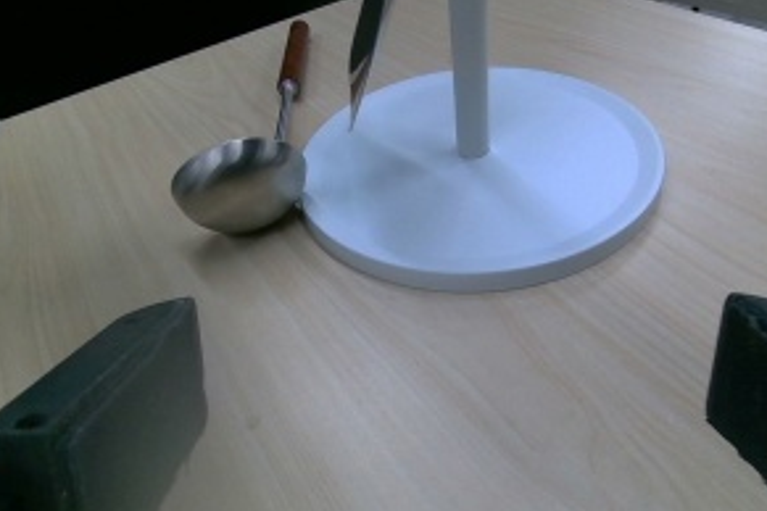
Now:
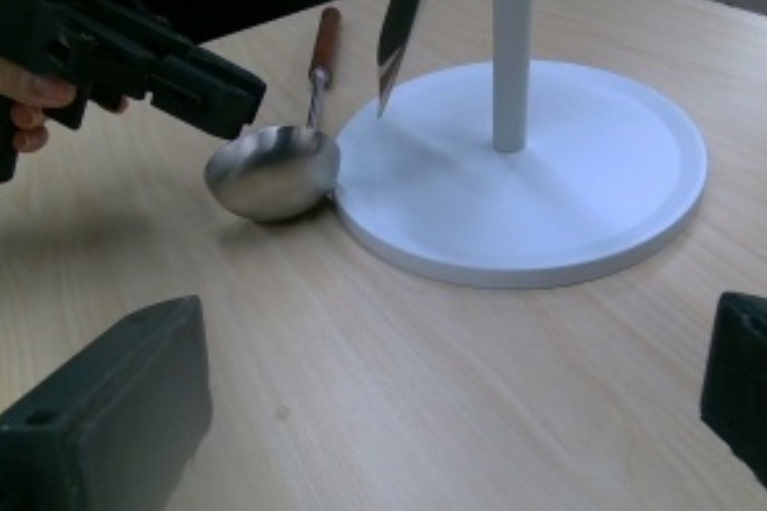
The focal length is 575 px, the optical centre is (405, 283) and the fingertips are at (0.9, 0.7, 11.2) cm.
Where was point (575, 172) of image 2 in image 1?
[538, 175]
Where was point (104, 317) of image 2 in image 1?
[73, 333]
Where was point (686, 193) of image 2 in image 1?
[644, 192]
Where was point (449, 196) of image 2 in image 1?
[415, 203]
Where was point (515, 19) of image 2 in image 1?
[471, 24]
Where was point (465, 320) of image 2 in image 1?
[431, 323]
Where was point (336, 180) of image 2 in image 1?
[302, 190]
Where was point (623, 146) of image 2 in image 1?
[583, 148]
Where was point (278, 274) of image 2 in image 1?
[247, 285]
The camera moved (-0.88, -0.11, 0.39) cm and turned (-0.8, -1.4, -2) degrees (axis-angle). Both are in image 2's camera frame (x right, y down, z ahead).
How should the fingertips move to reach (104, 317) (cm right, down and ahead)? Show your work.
Match in image 1: (73, 333)
Lens distortion: small
With the camera's turn undone = (73, 333) rotated by (0.8, 1.4, 2) degrees = (90, 313)
Shift in x = 90 - 104 = -14 px
Pixels from centre = 90 - 405 = -315 px
Depth = (focal length · move right - pixels from centre · move ahead) / shift = (575 · (-0.88) - (-315) · 0.39) / (-14) = (-506 - (-122.85)) / (-14) = -383.15 / (-14) = 27.4 cm
Right of the camera = (x - centre x) · depth / focal length = (104 - 405) · 27.4 / 575 = -14.3 cm
Down from the camera = (y - centre y) · depth / focal length = (317 - 283) · 27.4 / 575 = 1.6 cm
Offset = (right, down, depth) - fingertips = (-14.3, 1.6, 27.4) - (0.9, 0.7, 11.2) = (-15.2, 0.9, 16.2) cm
Between the fingers? no
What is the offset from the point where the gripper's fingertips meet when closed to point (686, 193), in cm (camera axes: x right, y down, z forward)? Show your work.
Match in image 1: (644, 192)
Lens distortion: small
With the camera's turn undone = (644, 192) rotated by (0.8, 1.4, 2) degrees = (664, 192)
Shift in x = 664 - 686 = -22 px
Pixels from centre = 664 - 405 = 259 px
Depth = (focal length · move right - pixels from centre · move ahead) / shift = (575 · (-0.88) - 259 · 0.39) / (-22) = (-506 - 101.01) / (-22) = -607.01 / (-22) = 27.6 cm
Right of the camera = (x - centre x) · depth / focal length = (686 - 405) · 27.6 / 575 = 13.5 cm
Down from the camera = (y - centre y) · depth / focal length = (193 - 283) · 27.6 / 575 = -4.3 cm
Offset = (right, down, depth) - fingertips = (13.5, -4.3, 27.6) - (0.9, 0.7, 11.2) = (12.6, -5.0, 16.4) cm
Between the fingers? no
